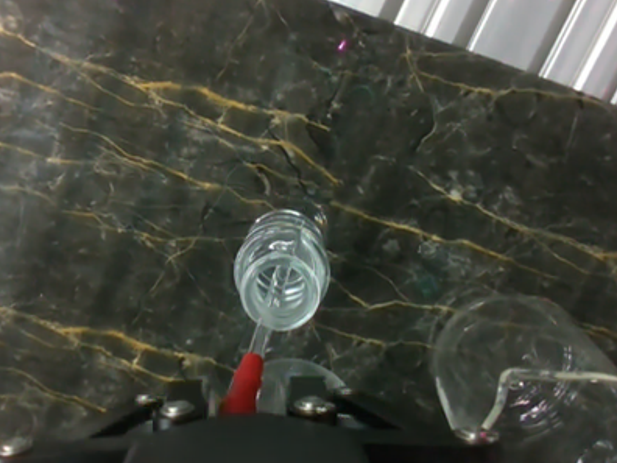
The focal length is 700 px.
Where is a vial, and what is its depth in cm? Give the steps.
Position in the image: (281, 261)
Endpoints: (240, 249), (325, 291)
Size in the image = sqrt((325 - 240)^2 + (291 - 249)^2) = 95 px
Physical size ≈ 4.4 cm
Depth = focal length * physical size / size in the image = 700 * 4.4 / 95 = 32.4 cm
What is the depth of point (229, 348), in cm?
39.0
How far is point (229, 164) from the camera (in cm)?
37.1
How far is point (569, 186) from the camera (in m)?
0.360
